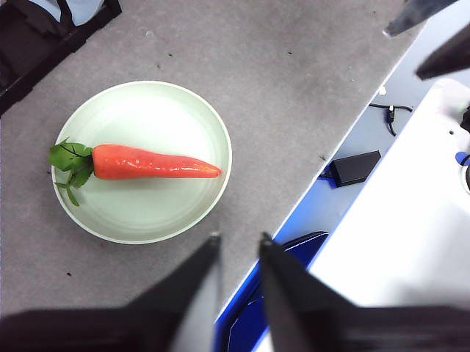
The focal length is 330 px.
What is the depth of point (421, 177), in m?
0.40
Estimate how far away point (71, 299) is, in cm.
34.7
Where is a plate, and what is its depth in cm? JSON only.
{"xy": [162, 117], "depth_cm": 41.7}
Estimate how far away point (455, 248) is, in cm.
37.1
